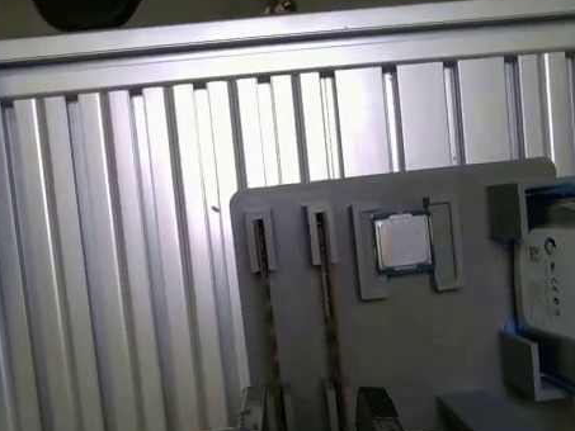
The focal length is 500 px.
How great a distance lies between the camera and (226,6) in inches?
44.19

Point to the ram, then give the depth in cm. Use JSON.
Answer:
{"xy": [330, 322], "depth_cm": 30.9}

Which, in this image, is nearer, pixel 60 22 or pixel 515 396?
pixel 515 396

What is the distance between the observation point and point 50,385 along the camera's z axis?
11.96 inches

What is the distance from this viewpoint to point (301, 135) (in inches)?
12.54

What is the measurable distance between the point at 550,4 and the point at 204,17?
35.96 inches

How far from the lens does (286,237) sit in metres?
0.31

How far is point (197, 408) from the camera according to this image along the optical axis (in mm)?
309

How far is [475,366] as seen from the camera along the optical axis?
316 millimetres

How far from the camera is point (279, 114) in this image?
31.8 centimetres

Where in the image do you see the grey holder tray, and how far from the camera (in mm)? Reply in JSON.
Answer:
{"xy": [461, 360], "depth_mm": 315}

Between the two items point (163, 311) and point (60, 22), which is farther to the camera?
point (60, 22)

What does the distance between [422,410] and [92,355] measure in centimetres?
21.2

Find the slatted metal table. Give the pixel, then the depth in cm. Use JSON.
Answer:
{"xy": [119, 259], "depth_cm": 31.0}

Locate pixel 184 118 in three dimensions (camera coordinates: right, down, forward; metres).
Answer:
(-0.064, -0.060, 0.314)

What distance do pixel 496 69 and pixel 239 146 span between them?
17.0 centimetres

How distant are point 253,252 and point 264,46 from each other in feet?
0.43

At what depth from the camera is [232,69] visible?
0.32 meters

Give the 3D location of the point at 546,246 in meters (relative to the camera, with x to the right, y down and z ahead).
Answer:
(0.142, 0.017, 0.278)

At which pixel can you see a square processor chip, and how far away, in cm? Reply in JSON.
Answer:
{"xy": [404, 244], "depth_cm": 30.3}
